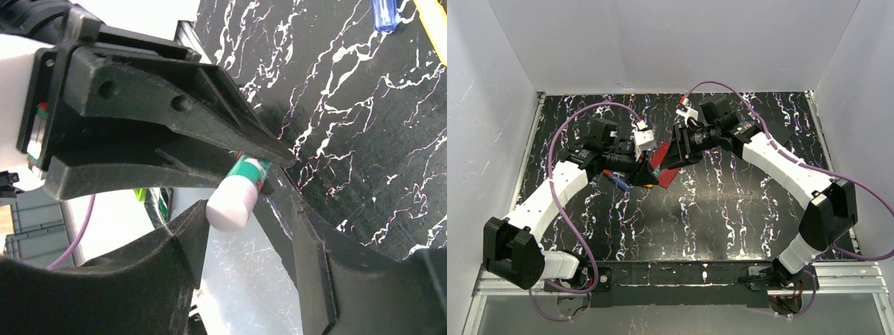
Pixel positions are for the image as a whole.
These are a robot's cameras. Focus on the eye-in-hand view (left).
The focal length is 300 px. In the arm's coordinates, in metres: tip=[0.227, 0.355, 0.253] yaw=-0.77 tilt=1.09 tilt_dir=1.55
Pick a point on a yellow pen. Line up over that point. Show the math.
Yellow pen: pixel (440, 32)
Going straight down, the gripper lands at: (446, 162)
Offset right in the picture ≈ -0.007 m
Offset up in the picture ≈ 0.118 m
Picture right, in the arm's axes = (cos(yaw), sin(yaw)) = (cos(-0.77), sin(-0.77)) = (0.718, -0.696)
Picture up, in the arm's axes = (-sin(yaw), cos(yaw)) = (0.696, 0.718)
Move = offset right · picture right + offset up · picture up = -0.007 · (0.718, -0.696) + 0.118 · (0.696, 0.718) = (0.077, 0.090) m
New position = tip + move = (0.227, 0.355) + (0.077, 0.090) = (0.304, 0.445) m
Length of the move = √(0.077² + 0.090²) = 0.118 m
Lined up already (within 0.02 m)? 0.118 ≥ 0.02, so no
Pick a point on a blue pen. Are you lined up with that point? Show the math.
Blue pen: pixel (383, 14)
Going straight down, the gripper lands at: (446, 162)
Offset right in the picture ≈ -0.063 m
Offset up in the picture ≈ 0.145 m
Picture right, in the arm's axes = (cos(yaw), sin(yaw)) = (cos(-0.77), sin(-0.77)) = (0.718, -0.696)
Picture up, in the arm's axes = (-sin(yaw), cos(yaw)) = (0.696, 0.718)
Move = offset right · picture right + offset up · picture up = -0.063 · (0.718, -0.696) + 0.145 · (0.696, 0.718) = (0.056, 0.148) m
New position = tip + move = (0.227, 0.355) + (0.056, 0.148) = (0.283, 0.503) m
Length of the move = √(0.056² + 0.148²) = 0.158 m
Lined up (within 0.02 m)? 0.158 ≥ 0.02, so no
